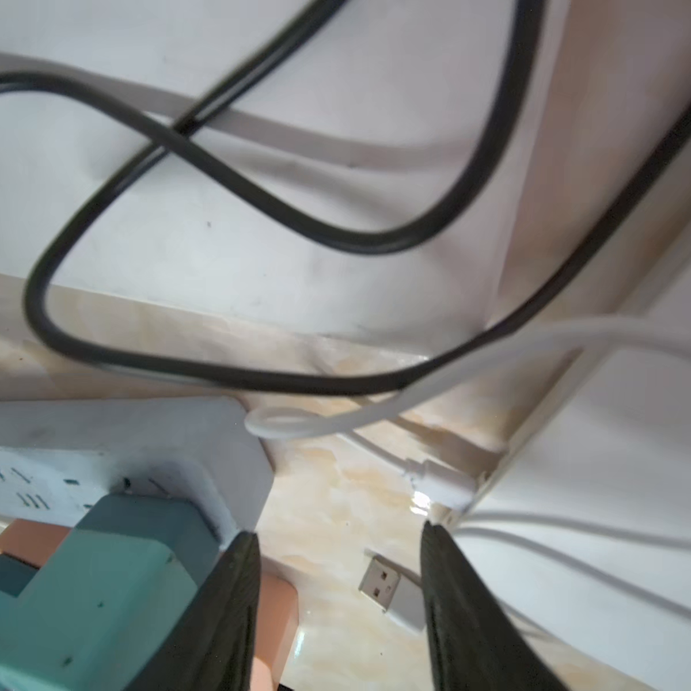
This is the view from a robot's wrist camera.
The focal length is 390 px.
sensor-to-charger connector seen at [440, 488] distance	11.1cm
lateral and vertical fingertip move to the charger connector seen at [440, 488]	Right by 2.9cm; up by 0.1cm
